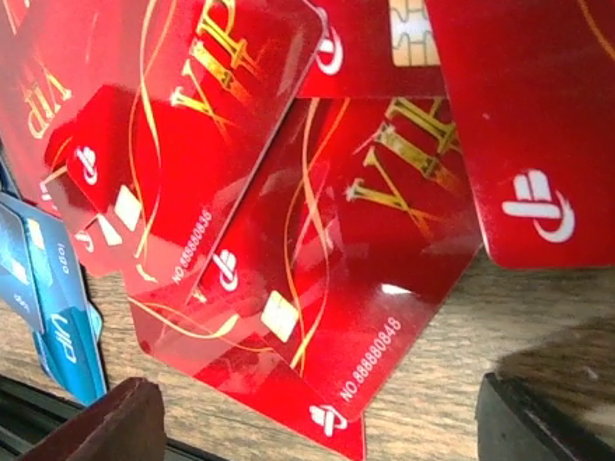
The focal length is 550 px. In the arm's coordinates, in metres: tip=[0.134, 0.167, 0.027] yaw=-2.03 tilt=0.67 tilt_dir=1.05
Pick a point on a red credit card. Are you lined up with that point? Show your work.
Red credit card: at (350, 237)
Where the gripper would land, going straight down: (379, 358)
Offset right in the image ≈ -0.008 m
Offset up in the image ≈ 0.025 m
Image right, in the arm's axes = (cos(yaw), sin(yaw)) = (cos(-2.03), sin(-2.03)) = (-0.443, -0.896)
Image up, in the arm's axes = (-sin(yaw), cos(yaw)) = (0.896, -0.443)
Move = offset right × image right + offset up × image up = -0.008 × (-0.443, -0.896) + 0.025 × (0.896, -0.443) = (0.026, -0.004) m
Goal = tip + move = (0.134, 0.167) + (0.026, -0.004) = (0.160, 0.163) m
Distance to move = √(0.026² + (-0.004)²) = 0.026 m
Lined up (within 0.02 m)? 0.026 ≥ 0.02, so no
